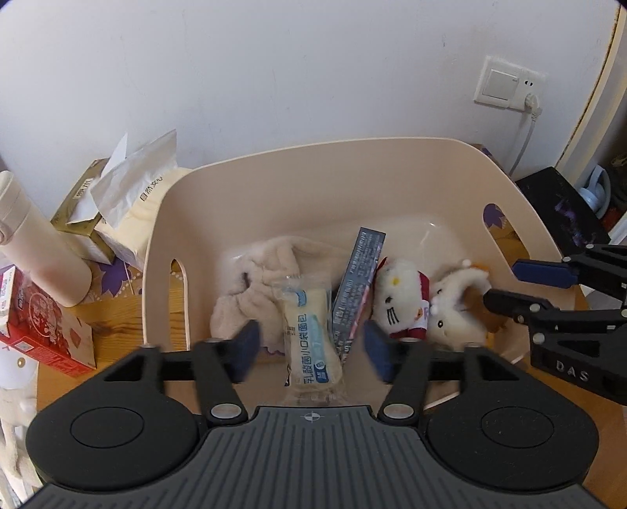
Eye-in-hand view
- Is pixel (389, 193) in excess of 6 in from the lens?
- yes
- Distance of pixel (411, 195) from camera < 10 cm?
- no
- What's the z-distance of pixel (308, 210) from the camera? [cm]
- It's 30.0 cm away.
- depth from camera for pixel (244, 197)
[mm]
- The depth is 265 mm.
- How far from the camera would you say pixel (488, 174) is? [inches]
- About 9.3 in.
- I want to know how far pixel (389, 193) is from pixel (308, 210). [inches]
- About 3.6 in.
